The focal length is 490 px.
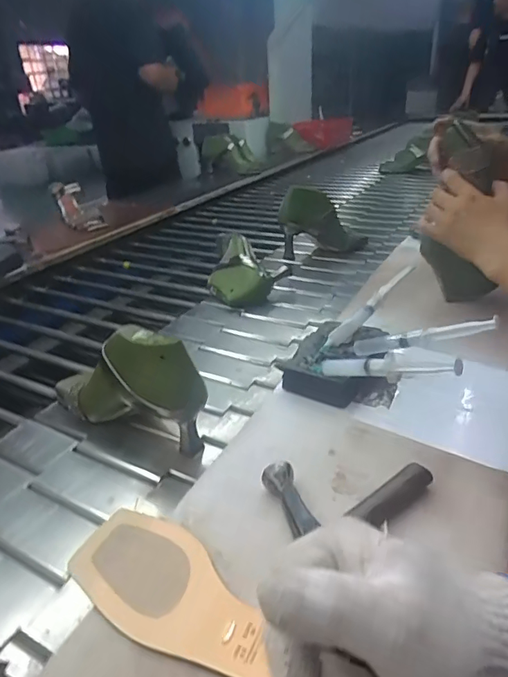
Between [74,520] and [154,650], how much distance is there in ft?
0.673

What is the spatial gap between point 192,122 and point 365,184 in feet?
3.576

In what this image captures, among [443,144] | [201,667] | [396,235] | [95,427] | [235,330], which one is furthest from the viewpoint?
[396,235]

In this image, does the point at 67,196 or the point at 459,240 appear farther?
the point at 67,196

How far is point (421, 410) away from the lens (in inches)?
20.80

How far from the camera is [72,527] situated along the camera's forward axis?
470 millimetres

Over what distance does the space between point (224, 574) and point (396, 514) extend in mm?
140

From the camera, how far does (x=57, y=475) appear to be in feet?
1.747

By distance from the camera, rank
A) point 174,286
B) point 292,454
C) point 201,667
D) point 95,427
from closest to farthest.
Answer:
point 201,667 < point 292,454 < point 95,427 < point 174,286

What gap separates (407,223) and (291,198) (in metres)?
0.414

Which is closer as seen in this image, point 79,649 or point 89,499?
point 79,649

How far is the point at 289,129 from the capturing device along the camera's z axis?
7.465ft

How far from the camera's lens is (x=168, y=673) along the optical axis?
297 mm

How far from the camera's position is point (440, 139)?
0.697 meters

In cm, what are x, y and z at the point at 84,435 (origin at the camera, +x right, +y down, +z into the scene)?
(-20.7, 11.9, 59.5)

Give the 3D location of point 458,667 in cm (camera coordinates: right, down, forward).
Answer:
(8.7, 14.0, 20.7)

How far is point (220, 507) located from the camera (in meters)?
0.415

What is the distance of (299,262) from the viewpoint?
3.550 ft

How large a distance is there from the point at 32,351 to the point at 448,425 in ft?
2.064

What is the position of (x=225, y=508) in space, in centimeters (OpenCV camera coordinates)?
(-2.4, 14.4, 41.3)

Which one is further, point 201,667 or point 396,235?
point 396,235

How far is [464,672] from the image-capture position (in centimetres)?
20.7

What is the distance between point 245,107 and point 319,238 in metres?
1.684
